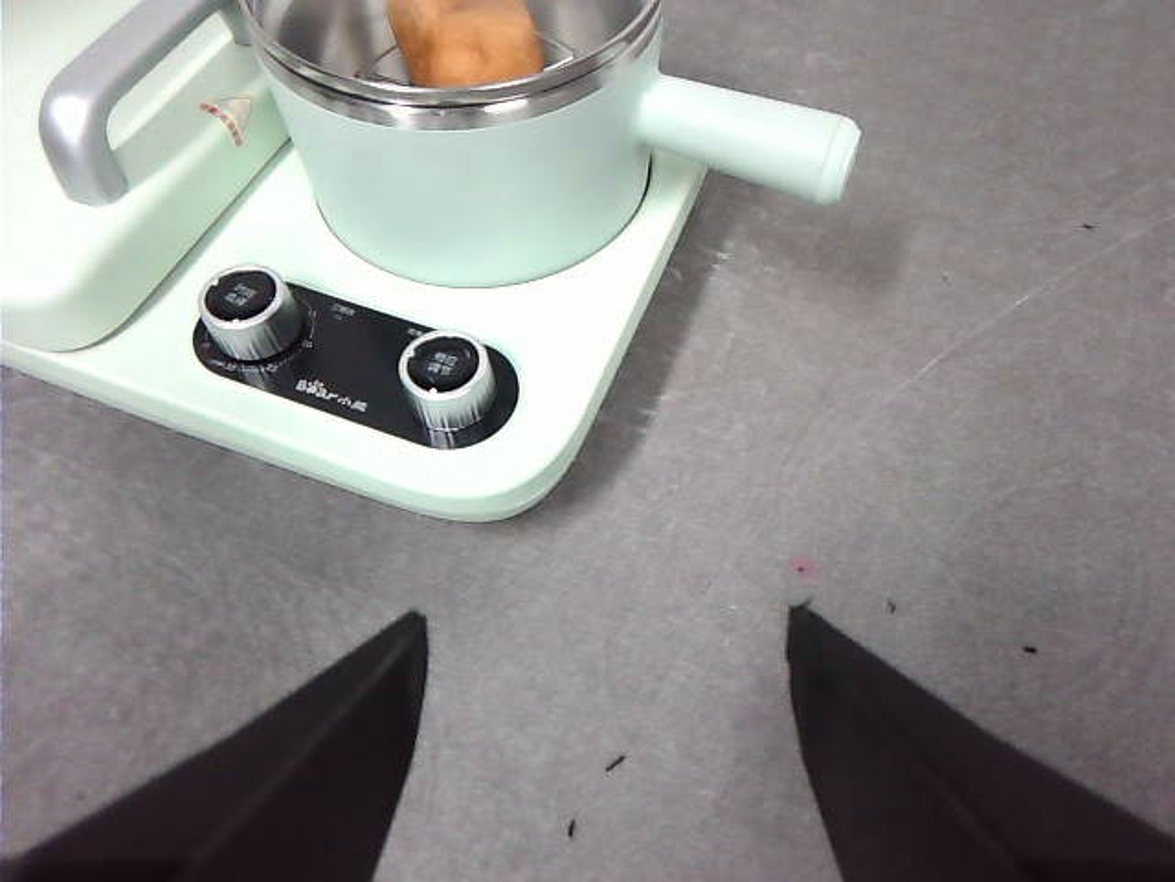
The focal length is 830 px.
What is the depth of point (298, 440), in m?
0.308
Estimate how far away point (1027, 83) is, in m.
0.508
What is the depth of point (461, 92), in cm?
27.2
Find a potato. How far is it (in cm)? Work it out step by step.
Location: (463, 37)
Opposite edges: (399, 44), (542, 44)
Apparent span = 542 - 399 = 143 px
True span ≈ 5.8 cm
Depth = focal length × true span / apparent span = 830 × 5.8 / 143 = 33.7 cm
